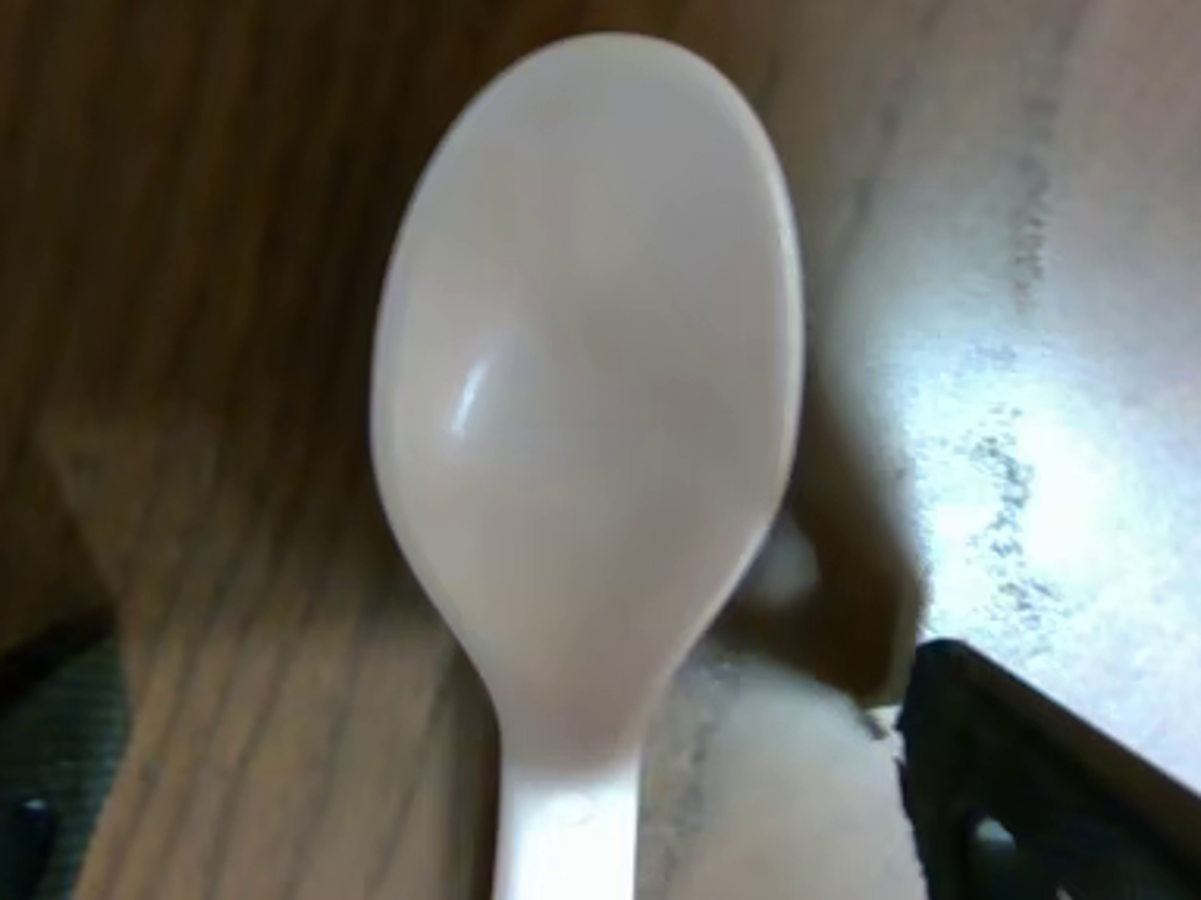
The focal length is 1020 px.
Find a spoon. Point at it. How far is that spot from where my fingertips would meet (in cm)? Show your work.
Where the fingertips would meet: at (503, 711), depth ≈ 9.5 cm
Spoon: at (587, 330), depth ≈ 8.0 cm
Forward = object depth − fingertip depth = 8.0 − 9.5 = -1.5 cm
Right of the fingertips ≈ 0.7 cm
Down from the fingertips ≈ -3.5 cm
Straight-line distance = √(forward² + right² + down²) = √((-1.5)² + 0.7² + (-3.5)²) = 3.9 cm
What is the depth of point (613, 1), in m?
0.076
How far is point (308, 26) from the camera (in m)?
0.076
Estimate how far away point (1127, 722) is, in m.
0.102
